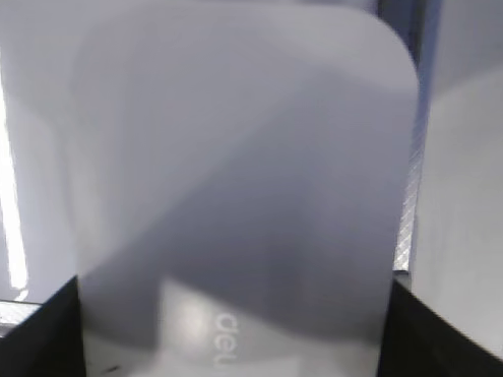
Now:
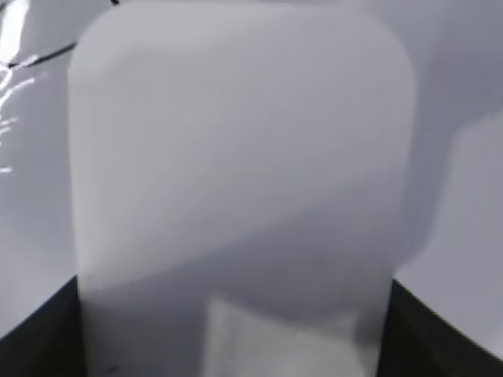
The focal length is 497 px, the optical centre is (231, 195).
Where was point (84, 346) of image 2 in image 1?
on the gripper
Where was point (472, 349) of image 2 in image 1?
on the gripper
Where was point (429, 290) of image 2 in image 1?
out of view
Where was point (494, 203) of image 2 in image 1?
out of view
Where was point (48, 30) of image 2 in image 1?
out of view
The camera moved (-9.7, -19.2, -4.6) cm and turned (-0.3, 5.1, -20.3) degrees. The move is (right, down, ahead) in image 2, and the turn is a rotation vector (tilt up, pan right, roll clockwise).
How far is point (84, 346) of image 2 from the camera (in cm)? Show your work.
In image 1: it moves with the camera, so can't triangulate
Depth ≈ 10.3 cm
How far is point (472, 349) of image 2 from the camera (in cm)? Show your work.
In image 1: it moves with the camera, so can't triangulate
Depth ≈ 8.3 cm
